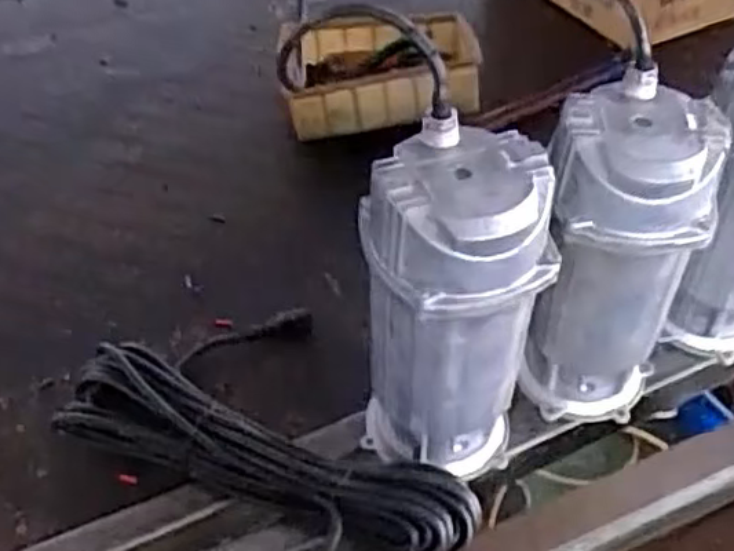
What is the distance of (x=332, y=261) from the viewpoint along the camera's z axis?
3.313 ft

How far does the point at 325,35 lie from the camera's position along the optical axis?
1.21 m

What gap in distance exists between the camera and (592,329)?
751mm

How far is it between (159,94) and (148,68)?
68 millimetres

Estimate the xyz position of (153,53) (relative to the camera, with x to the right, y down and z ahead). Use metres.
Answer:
(-0.291, -0.304, 1.241)

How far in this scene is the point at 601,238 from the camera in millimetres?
672

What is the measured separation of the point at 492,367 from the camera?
2.158 ft

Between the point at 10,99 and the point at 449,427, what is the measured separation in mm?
807

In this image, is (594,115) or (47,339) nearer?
(594,115)

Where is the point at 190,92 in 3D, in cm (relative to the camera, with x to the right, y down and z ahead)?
(-22.9, -23.7, 117.9)

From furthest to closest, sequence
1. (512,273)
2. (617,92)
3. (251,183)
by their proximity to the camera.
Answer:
(251,183) > (617,92) > (512,273)

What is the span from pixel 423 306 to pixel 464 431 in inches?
6.96

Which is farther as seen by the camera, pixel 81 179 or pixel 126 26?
pixel 126 26

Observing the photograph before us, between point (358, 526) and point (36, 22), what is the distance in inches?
36.89

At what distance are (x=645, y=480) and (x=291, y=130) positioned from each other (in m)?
0.61

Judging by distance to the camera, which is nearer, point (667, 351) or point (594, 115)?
point (594, 115)

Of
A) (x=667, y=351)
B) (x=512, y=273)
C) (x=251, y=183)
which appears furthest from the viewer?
(x=251, y=183)

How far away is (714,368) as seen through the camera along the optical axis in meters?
0.88

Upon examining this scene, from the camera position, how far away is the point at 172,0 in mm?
1339

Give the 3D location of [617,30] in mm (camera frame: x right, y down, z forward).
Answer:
(378, -369, 1335)

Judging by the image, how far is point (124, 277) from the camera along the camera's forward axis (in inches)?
37.23

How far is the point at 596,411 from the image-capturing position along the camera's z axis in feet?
2.70

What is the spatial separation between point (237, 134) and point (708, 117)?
63.4 centimetres
